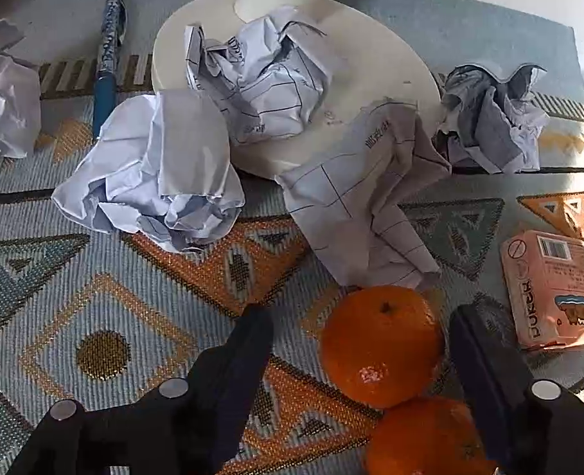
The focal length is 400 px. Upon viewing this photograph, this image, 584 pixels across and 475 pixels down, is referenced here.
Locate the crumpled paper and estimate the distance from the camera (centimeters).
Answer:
[362,193], 12.9 centimeters

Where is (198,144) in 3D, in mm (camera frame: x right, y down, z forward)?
(-27, -25, 107)

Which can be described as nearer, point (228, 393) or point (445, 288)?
point (228, 393)

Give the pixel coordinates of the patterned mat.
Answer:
(9, 269)

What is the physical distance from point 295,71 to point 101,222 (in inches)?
3.55

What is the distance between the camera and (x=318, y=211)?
12.8 cm

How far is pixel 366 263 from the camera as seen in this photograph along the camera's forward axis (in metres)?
0.14

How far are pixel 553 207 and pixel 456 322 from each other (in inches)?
5.99

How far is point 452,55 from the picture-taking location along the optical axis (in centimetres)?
26.1

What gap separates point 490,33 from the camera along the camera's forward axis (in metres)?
0.28

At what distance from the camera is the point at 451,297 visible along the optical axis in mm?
154

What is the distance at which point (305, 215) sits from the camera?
0.13 metres

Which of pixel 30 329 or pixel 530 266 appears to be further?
pixel 530 266

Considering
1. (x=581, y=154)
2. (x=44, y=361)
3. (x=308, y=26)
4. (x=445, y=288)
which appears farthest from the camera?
(x=581, y=154)

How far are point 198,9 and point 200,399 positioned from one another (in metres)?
0.20

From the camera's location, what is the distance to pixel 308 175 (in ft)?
0.44

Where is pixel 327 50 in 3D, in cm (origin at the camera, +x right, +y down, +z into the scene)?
(1.2, -7.1, 13.8)

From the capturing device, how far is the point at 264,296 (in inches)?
5.43

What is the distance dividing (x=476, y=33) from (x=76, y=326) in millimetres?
340
